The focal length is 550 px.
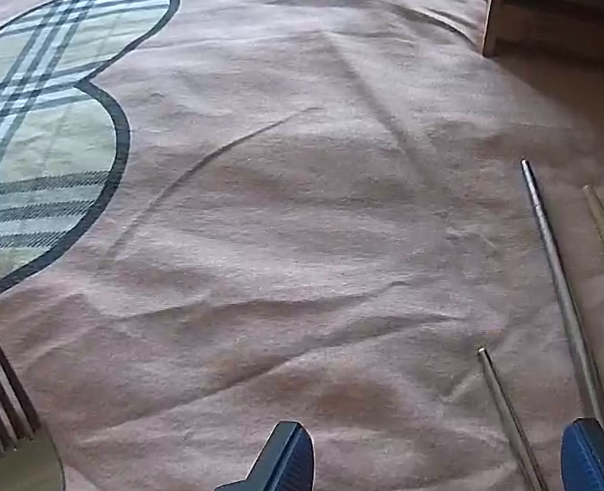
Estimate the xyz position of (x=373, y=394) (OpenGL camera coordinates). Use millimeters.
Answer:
(19, -41, -149)

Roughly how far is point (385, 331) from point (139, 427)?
0.076 metres

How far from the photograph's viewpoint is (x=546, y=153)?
0.200m

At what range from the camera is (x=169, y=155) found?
8.20 inches

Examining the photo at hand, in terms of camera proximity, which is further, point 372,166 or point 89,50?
point 89,50

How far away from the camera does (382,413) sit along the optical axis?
14.6cm

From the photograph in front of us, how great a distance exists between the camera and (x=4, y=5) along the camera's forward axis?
322mm

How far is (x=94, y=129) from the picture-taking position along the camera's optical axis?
0.728 ft

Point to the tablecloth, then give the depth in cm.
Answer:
(297, 143), 20.7 cm

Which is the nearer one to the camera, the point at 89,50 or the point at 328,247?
the point at 328,247

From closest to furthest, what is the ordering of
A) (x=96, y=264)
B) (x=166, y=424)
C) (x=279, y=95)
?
(x=166, y=424), (x=96, y=264), (x=279, y=95)

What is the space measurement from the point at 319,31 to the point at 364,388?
6.77 inches

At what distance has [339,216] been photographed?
18.6cm

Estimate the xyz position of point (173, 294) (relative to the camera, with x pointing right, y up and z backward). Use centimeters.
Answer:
(-4.0, -1.4, -17.3)

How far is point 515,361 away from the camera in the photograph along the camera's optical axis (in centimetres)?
15.1

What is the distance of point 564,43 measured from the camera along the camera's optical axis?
0.226m

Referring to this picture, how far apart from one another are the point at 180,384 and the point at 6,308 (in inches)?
2.89
